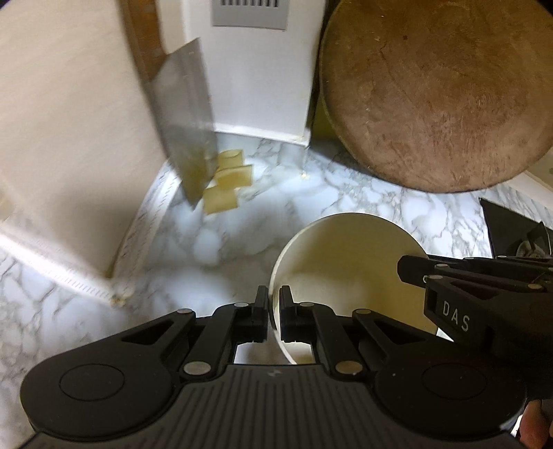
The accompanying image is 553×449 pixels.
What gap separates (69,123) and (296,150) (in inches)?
10.81

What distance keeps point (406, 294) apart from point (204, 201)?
0.257 m

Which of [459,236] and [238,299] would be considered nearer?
[238,299]

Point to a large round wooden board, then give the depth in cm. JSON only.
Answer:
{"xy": [438, 93], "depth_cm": 21.7}

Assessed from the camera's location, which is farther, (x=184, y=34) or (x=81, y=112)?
(x=184, y=34)

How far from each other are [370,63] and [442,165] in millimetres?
195

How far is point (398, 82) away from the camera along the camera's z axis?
22.0cm

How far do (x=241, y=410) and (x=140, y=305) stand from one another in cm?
26.2

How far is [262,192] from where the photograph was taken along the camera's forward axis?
13.71 inches

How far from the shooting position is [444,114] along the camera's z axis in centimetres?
23.9

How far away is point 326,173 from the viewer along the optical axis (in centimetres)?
37.5

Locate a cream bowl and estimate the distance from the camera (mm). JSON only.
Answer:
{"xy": [348, 263], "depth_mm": 193}

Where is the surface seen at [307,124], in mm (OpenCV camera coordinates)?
(45, -139, 320)

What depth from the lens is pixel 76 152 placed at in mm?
132

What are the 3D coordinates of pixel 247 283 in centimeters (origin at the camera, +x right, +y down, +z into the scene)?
(-2.9, 5.9, 28.4)

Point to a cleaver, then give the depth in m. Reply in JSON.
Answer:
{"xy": [188, 116], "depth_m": 0.249}

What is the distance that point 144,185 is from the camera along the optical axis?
0.780ft

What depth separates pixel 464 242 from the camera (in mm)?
332

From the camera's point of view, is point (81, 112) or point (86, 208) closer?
point (81, 112)

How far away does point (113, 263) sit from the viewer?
0.674ft
